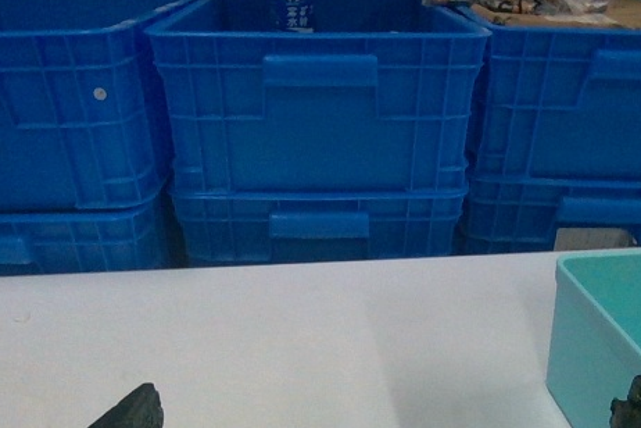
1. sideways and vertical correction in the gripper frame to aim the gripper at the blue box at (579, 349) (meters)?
0.137m right / 0.150m down.
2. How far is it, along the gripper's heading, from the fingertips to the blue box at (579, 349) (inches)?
7.7in.
